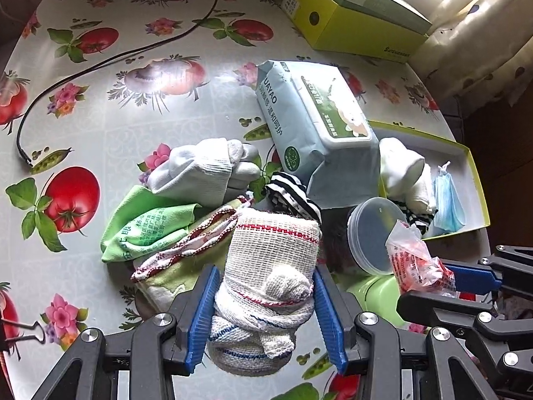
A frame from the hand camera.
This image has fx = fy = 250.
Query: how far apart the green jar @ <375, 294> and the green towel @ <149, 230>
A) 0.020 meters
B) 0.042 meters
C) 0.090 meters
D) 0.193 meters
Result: D) 0.193 meters
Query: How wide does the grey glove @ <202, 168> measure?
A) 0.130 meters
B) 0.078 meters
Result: B) 0.078 meters
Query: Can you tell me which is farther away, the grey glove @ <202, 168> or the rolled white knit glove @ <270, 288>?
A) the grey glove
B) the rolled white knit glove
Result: A) the grey glove
